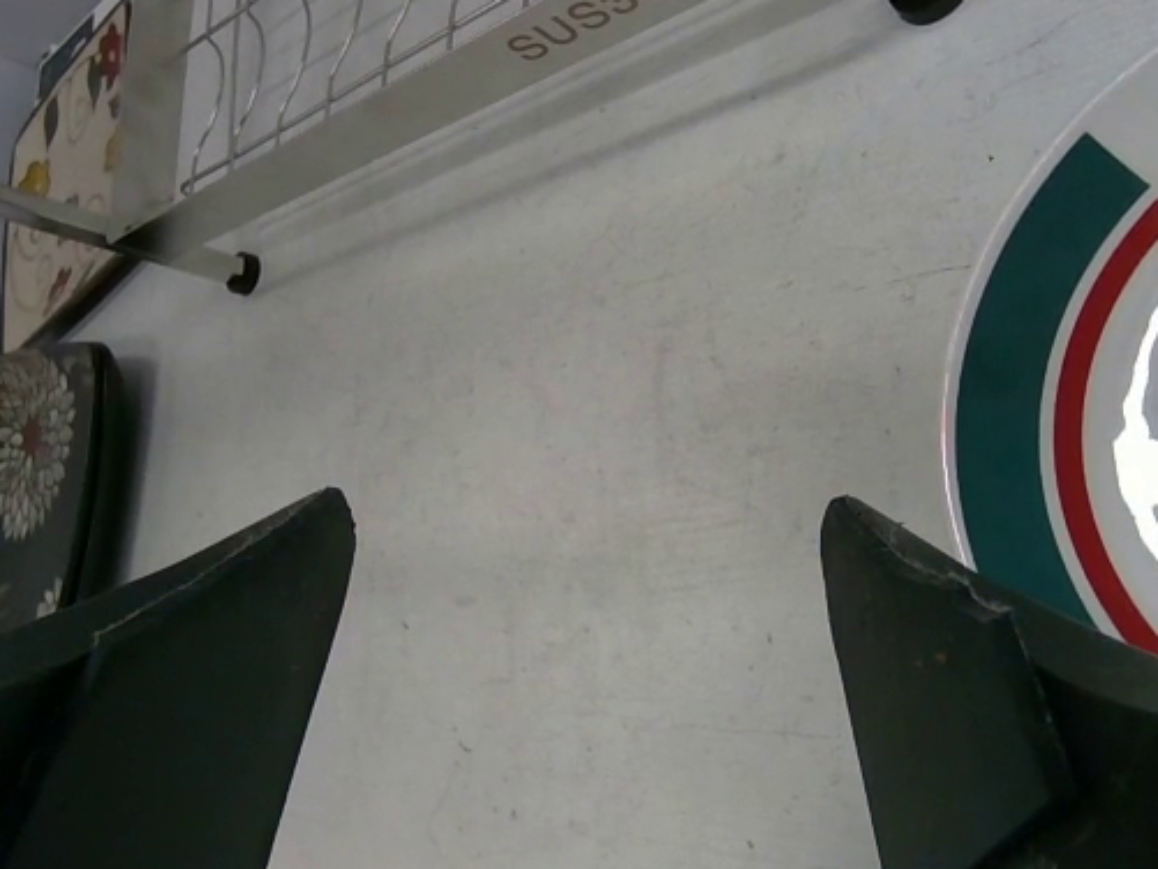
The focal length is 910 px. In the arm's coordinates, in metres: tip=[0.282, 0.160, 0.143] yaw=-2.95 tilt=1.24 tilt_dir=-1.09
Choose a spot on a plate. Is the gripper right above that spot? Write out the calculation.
Plate: at (1154, 391)
Spot straight below the gripper: (902, 568)
Error right in the picture ≈ 0.067 m
Error up in the picture ≈ 0.036 m
Picture right, in the arm's axes = (cos(yaw), sin(yaw)) = (cos(-2.95), sin(-2.95)) = (-0.982, -0.190)
Picture up, in the arm's axes = (-sin(yaw), cos(yaw)) = (0.190, -0.982)
Move = error right · picture right + error up · picture up = 0.067 · (-0.982, -0.190) + 0.036 · (0.190, -0.982) = (-0.059, -0.048) m
Goal = tip + move = (0.282, 0.160) + (-0.059, -0.048) = (0.223, 0.112) m
Length of the move = √((-0.059)² + (-0.048)²) = 0.076 m
Lined up (within 0.02 m)? 0.076 ≥ 0.02, so no
